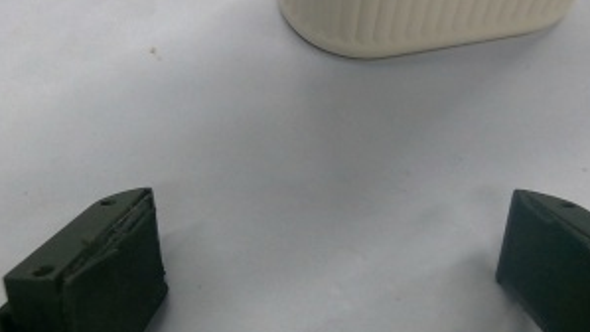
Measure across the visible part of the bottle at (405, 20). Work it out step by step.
Real size ≈ 8.5 cm
Endpoints: (287, 20), (557, 20)
Size in pixels = 557 - 287 = 270 px
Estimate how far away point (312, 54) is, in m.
0.13
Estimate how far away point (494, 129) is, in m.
0.12
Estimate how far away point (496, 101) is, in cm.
12.5
